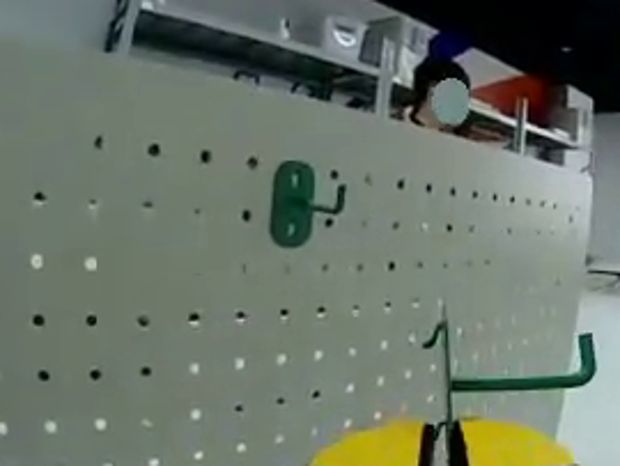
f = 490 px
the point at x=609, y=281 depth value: 81.8 inches
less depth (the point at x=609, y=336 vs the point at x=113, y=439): the point at x=113, y=439
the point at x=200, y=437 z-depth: 9.5 inches
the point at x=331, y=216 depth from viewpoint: 10.7 inches
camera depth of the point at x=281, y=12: 114.2 inches
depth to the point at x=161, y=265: 8.7 inches
